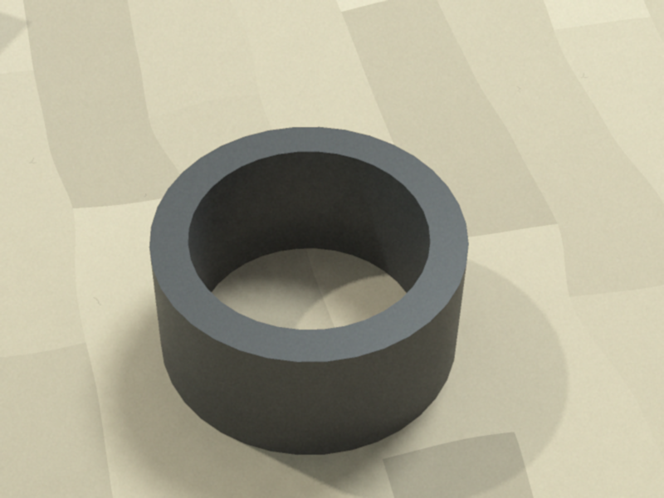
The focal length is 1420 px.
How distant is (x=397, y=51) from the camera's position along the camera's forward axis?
0.579m

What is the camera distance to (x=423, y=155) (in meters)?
0.539

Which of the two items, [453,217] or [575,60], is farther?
[575,60]

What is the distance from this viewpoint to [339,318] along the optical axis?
48.4 centimetres

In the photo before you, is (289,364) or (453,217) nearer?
(289,364)

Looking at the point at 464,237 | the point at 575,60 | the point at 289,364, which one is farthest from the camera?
the point at 575,60

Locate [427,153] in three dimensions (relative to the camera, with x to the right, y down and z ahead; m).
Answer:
(0.036, -0.036, 0.540)

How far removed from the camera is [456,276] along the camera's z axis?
434 millimetres

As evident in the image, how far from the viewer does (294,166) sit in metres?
0.475

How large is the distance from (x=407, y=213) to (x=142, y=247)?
0.331ft

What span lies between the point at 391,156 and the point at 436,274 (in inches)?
2.09

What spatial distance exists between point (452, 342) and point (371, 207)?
0.057m

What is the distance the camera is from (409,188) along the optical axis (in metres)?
0.459

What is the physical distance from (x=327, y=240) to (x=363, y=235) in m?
0.015

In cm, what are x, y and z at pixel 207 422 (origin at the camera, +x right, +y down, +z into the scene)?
(-4.0, 5.5, 45.3)

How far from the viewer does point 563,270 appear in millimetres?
501

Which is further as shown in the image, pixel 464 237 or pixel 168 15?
pixel 168 15

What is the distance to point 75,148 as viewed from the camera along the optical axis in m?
0.538

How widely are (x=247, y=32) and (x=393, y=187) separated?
0.489ft

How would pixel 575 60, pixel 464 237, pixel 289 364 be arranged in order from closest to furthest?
pixel 289 364
pixel 464 237
pixel 575 60

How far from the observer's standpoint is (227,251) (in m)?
0.488

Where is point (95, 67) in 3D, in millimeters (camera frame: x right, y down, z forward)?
(-95, -73, 570)
